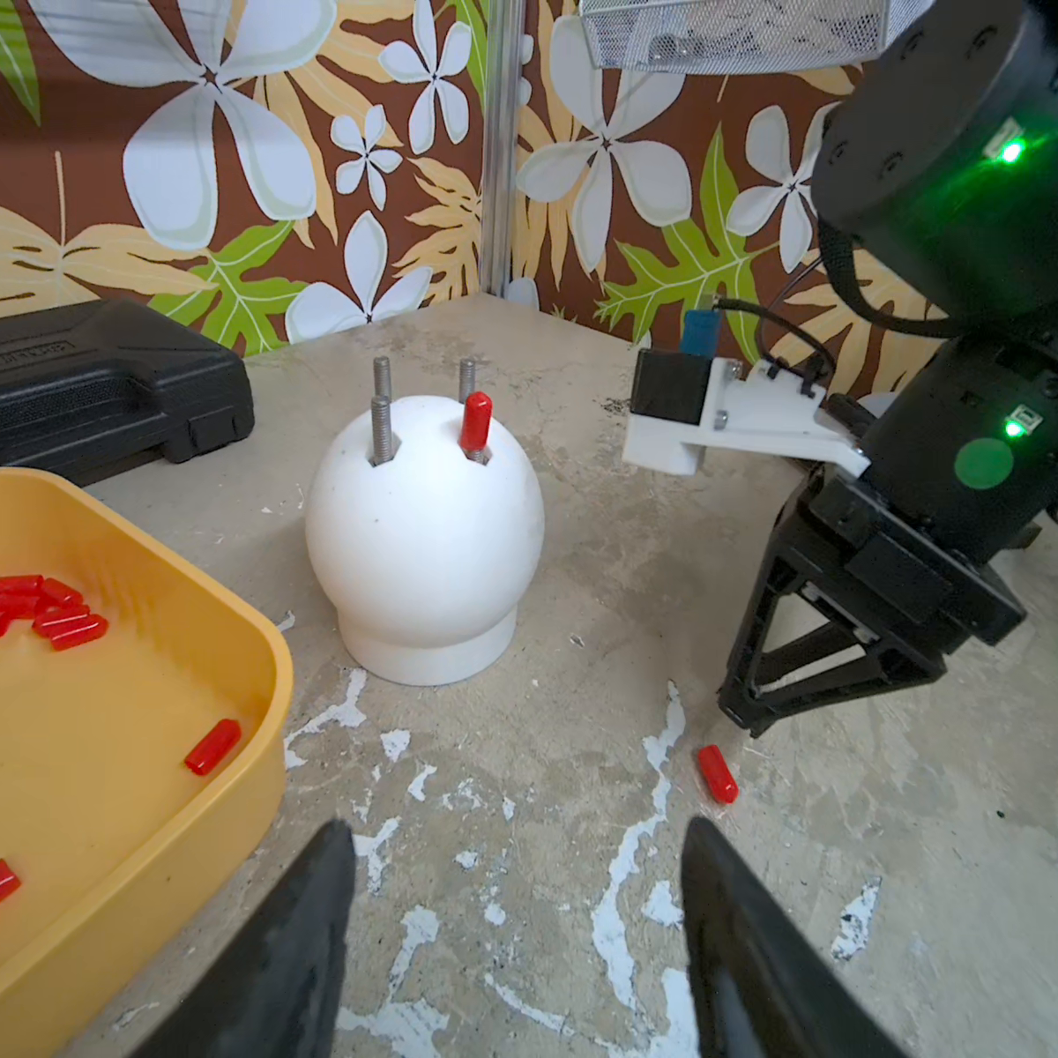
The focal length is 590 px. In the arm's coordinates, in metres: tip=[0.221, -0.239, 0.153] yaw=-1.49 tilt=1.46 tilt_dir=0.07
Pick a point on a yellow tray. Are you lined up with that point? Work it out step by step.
Yellow tray: at (13, 751)
Spot straight below the gripper: below the picture
Gap right in the picture ≈ -0.205 m
Gap up in the picture ≈ 0.106 m
Picture right, in the arm's axes = (cos(yaw), sin(yaw)) = (cos(-1.49), sin(-1.49)) = (0.081, -0.997)
Picture up, in the arm's axes = (-sin(yaw), cos(yaw)) = (0.997, 0.081)
Move = gap right × picture right + gap up × picture up = -0.205 × (0.081, -0.997) + 0.106 × (0.997, 0.081) = (0.089, 0.213) m
Target = tip + move = (0.221, -0.239) + (0.089, 0.213) = (0.310, -0.026) m
Length of the move = √(0.089² + 0.213²) = 0.231 m
Lined up (within 0.02 m)? 0.231 ≥ 0.02, so no
